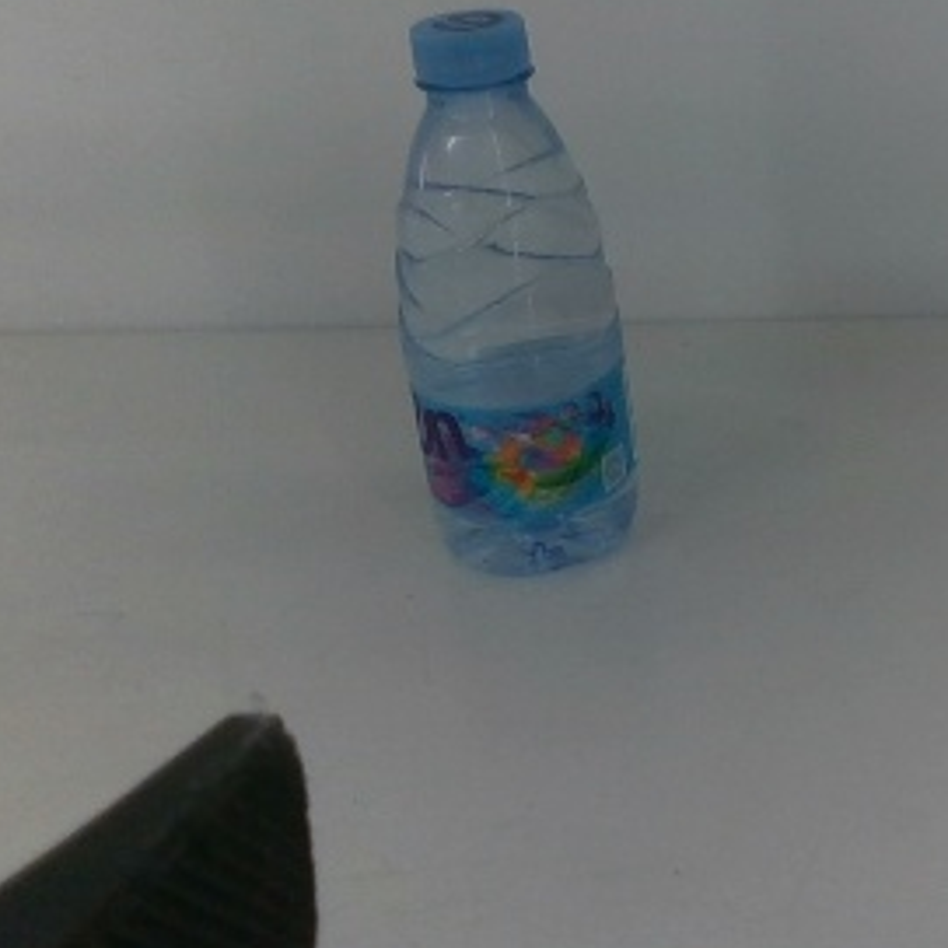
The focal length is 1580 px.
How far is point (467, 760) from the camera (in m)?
0.407
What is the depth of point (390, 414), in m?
0.600
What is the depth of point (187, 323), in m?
0.689
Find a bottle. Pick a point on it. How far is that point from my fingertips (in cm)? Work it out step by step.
Where the fingertips would meet: at (781, 847), depth ≈ 11.9 cm
Bottle: at (508, 309), depth ≈ 44.8 cm
Forward = object depth - fingertip depth = 44.8 - 11.9 = 32.9 cm
Right of the fingertips ≈ -5.7 cm
Down from the fingertips ≈ -6.4 cm
Distance = sqrt(forward^2 + right^2 + down^2) = sqrt(32.9^2 + (-5.7)^2 + (-6.4)^2) = 34.0 cm
